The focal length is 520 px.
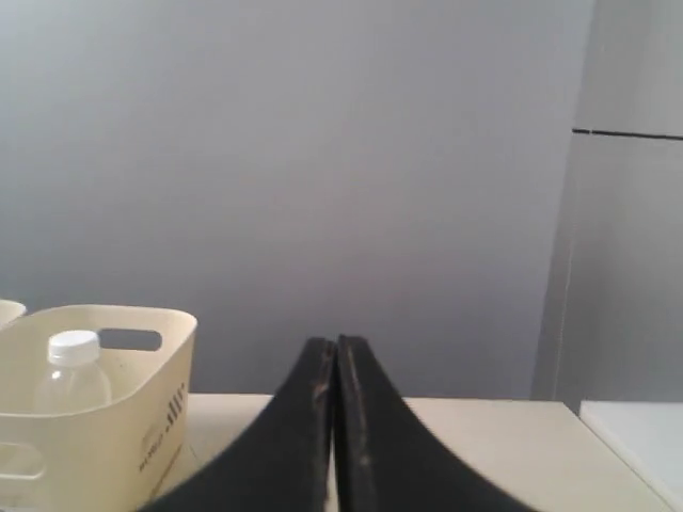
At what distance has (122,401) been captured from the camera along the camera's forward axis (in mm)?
408

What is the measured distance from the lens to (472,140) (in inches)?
39.03

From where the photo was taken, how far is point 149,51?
0.93 metres

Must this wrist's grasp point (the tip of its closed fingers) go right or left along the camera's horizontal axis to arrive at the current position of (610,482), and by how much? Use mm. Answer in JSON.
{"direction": "right", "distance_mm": 287}

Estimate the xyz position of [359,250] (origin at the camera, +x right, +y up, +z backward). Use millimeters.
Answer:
(38, -32, -1026)

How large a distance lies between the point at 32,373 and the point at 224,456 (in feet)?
1.94

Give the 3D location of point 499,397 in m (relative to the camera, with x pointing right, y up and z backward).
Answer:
(0.334, -0.341, -1.102)

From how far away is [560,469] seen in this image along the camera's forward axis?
58.2cm

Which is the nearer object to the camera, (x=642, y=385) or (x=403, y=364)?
(x=642, y=385)

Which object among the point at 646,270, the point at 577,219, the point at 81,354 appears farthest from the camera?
the point at 577,219

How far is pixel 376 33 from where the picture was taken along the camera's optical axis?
37.03 inches

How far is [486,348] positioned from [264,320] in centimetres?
45.5

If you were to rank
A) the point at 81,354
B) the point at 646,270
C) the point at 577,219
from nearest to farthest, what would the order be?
the point at 81,354, the point at 646,270, the point at 577,219

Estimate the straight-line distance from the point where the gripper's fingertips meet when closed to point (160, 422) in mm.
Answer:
446

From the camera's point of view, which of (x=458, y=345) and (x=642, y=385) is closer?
(x=642, y=385)

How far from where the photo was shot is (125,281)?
3.317 feet

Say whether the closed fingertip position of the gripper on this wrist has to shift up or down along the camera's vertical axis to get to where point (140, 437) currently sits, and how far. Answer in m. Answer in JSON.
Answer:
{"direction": "down", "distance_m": 0.141}

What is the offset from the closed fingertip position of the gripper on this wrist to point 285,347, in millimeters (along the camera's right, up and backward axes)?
(-108, -197, -937)

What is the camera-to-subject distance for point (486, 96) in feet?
3.19

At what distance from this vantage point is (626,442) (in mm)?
613

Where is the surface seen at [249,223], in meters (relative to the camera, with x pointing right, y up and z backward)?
(-0.173, 0.019, -1.002)

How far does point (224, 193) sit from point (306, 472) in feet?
3.12

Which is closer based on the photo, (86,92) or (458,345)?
(86,92)

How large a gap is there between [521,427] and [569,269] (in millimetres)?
458

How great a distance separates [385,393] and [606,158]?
101.0 cm

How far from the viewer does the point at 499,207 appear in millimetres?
1023

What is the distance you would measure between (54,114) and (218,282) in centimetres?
41.5
